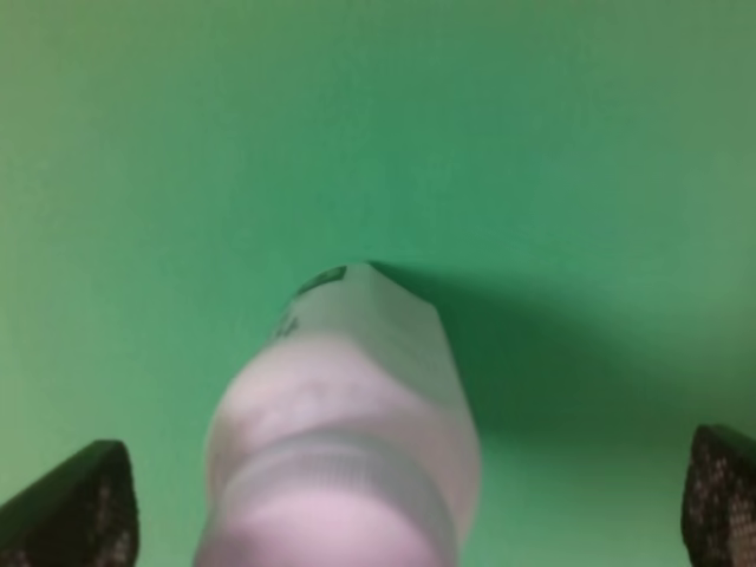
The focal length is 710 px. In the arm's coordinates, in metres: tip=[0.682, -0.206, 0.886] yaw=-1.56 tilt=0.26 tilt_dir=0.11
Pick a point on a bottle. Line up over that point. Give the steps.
Bottle: at (356, 414)
Where the gripper would land: (403, 470)
Gap right in the picture ≈ -0.008 m
Gap up in the picture ≈ 0.009 m
Picture right, in the arm's axes = (cos(yaw), sin(yaw)) = (cos(-1.56), sin(-1.56)) = (0.011, -1.000)
Picture up, in the arm's axes = (-sin(yaw), cos(yaw)) = (1.000, 0.011)
Move = gap right × picture right + gap up × picture up = -0.008 × (0.011, -1.000) + 0.009 × (1.000, 0.011) = (0.009, 0.008) m
New position = tip + move = (0.682, -0.206) + (0.009, 0.008) = (0.691, -0.198) m
Length of the move = √(0.009² + 0.008²) = 0.012 m
Lined up to begin with (within 0.02 m)? 0.012 < 0.02, so yes
